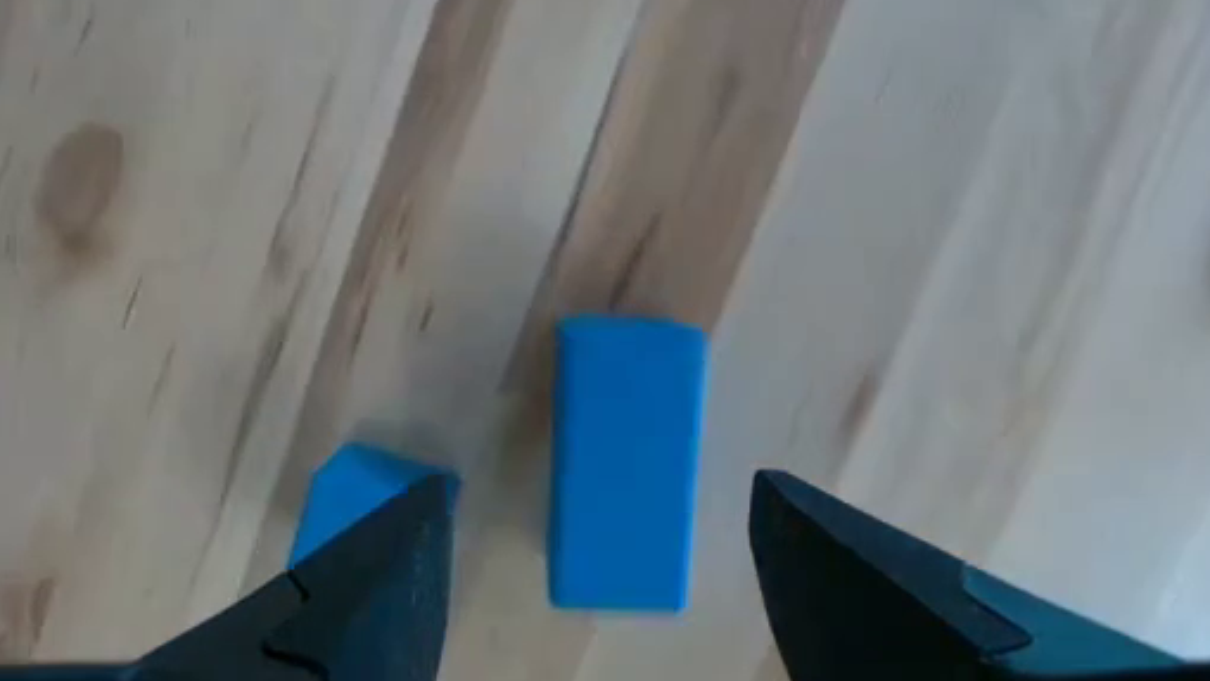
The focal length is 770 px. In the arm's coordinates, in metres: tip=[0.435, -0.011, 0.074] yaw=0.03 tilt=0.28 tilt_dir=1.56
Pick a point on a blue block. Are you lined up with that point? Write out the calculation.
Blue block: pixel (629, 371)
Going straight down, the gripper lands at: (585, 441)
Error right in the image ≈ 0.008 m
Error up in the image ≈ 0.015 m
Image right, in the arm's axes = (cos(yaw), sin(yaw)) = (cos(0.03), sin(0.03)) = (1.000, 0.030)
Image up, in the arm's axes = (-sin(yaw), cos(yaw)) = (-0.030, 1.000)
Move = error right × image right + error up × image up = 0.008 × (1.000, 0.030) + 0.015 × (-0.030, 1.000) = (0.008, 0.015) m
Goal = tip + move = (0.435, -0.011) + (0.008, 0.015) = (0.443, 0.004) m
Distance to move = √(0.008² + 0.015²) = 0.017 m
Lined up (within 0.02 m)? 0.017 < 0.02, so yes
